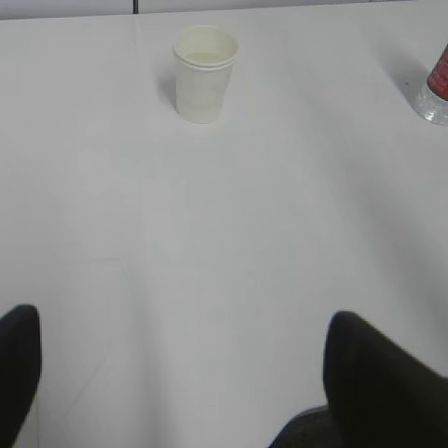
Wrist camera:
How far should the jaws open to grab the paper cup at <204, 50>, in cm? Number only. 5.6
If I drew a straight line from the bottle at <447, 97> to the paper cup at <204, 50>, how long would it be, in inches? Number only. 10.8
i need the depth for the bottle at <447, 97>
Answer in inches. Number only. 20.3
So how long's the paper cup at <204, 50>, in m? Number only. 0.102
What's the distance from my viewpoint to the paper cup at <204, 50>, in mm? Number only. 519
